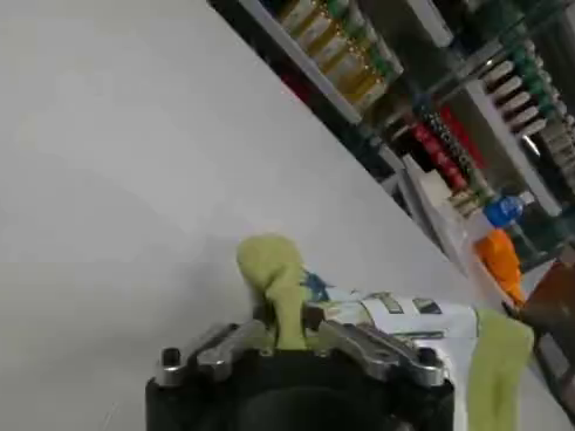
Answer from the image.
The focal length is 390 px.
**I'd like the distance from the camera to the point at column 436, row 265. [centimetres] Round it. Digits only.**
68

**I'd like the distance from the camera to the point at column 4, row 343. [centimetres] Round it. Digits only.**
12

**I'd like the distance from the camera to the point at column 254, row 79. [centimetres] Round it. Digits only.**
48

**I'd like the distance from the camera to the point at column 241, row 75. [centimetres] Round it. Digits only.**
45

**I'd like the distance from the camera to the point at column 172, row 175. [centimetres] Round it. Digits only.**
24

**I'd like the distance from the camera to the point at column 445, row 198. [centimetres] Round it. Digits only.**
126

